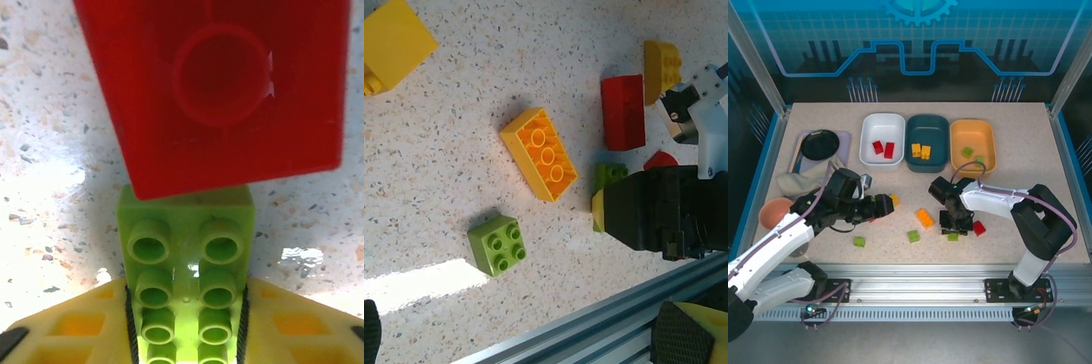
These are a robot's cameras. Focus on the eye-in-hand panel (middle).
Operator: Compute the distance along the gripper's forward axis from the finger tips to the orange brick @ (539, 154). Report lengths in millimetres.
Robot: Roughly 172 millimetres.
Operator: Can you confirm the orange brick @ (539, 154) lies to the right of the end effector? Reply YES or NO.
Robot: YES.
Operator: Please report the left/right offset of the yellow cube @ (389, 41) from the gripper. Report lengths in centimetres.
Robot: Left by 6.5 centimetres.
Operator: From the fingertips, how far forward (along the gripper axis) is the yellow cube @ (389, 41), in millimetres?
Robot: Roughly 122 millimetres.
